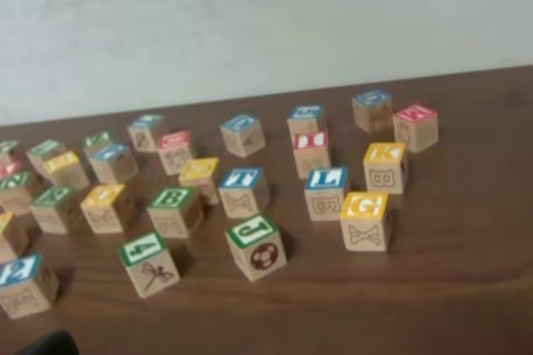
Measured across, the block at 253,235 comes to 3.5 centimeters.
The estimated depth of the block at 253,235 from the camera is 34.7 centimeters.
